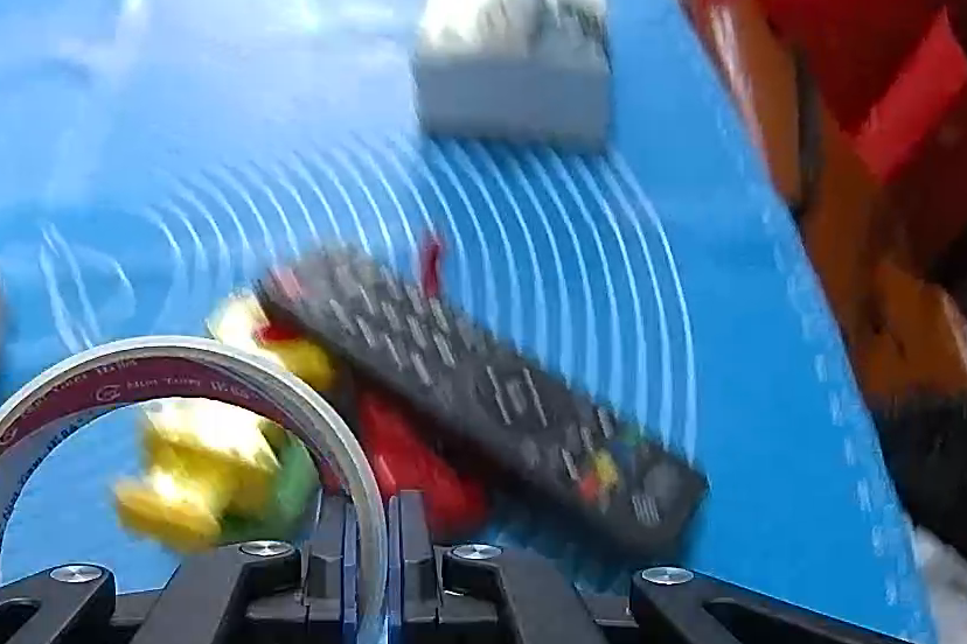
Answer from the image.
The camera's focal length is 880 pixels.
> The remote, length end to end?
16.1 centimeters
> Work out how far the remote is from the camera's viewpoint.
27.4 centimeters
